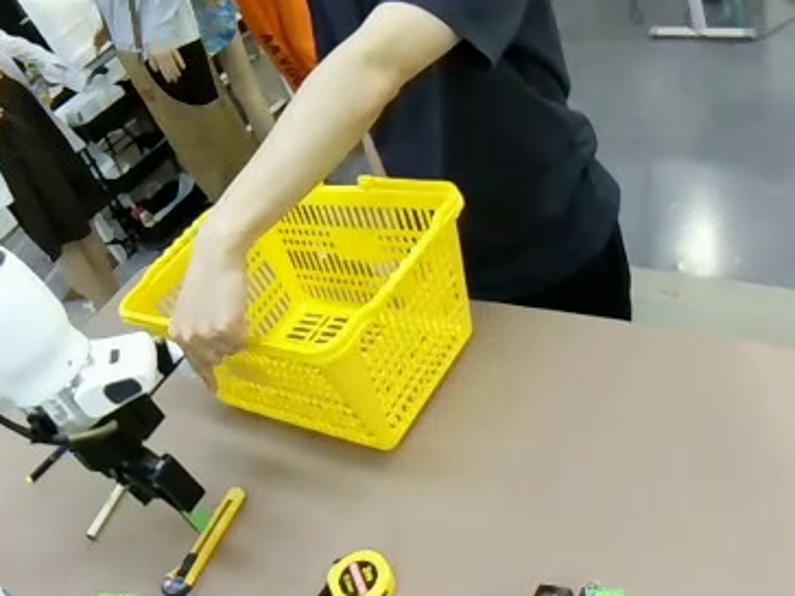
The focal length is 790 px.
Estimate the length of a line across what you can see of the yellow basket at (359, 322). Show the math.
Actual span ≈ 28.5 cm
Edge pixels: (323, 434), (388, 180)
Span in the image = sqrt((388 - 323)^2 + (434 - 180)^2) = 262 px
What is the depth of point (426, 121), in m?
0.948
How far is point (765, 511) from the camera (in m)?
0.605
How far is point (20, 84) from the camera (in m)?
2.333
